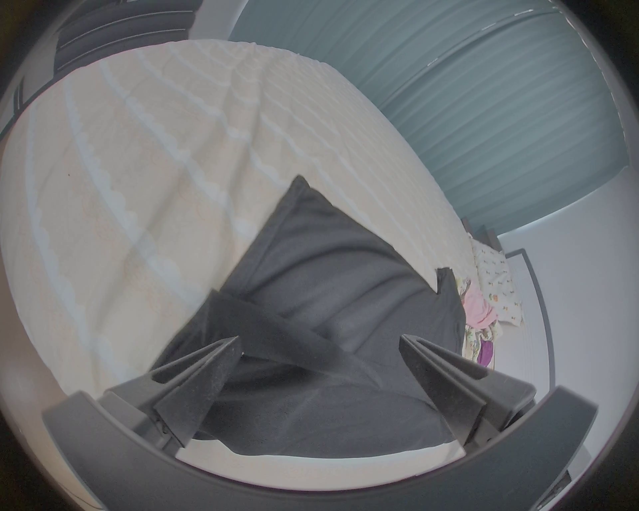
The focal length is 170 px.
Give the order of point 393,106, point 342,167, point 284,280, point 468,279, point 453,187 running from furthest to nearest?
point 453,187 > point 393,106 > point 468,279 > point 342,167 > point 284,280

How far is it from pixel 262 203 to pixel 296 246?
0.194 feet

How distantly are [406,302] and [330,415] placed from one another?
20.4 cm

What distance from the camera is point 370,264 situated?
0.767ft

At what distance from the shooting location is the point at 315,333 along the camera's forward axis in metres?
0.14

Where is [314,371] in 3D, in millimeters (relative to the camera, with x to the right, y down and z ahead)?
(-4, 100, 132)

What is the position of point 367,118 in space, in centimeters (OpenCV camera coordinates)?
(19.2, -54.5, 56.3)

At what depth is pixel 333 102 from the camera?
1.384 feet

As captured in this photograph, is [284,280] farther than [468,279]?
No

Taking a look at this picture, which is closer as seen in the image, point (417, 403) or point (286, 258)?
point (286, 258)

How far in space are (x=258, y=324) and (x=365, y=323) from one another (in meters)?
0.13

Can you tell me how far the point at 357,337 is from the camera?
179mm

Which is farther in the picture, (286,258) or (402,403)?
(402,403)

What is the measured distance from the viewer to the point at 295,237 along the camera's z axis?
0.18 meters

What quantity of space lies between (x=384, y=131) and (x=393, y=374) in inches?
34.06

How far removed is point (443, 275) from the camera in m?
0.38

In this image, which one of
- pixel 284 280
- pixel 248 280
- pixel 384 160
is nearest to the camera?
pixel 248 280

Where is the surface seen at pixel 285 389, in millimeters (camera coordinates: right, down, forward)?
(-27, 106, 114)

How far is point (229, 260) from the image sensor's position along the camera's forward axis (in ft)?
0.45

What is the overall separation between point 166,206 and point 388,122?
3.976 ft

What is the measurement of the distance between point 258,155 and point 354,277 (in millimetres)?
193

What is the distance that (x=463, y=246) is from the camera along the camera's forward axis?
0.84 metres

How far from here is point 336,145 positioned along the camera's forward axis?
0.31m
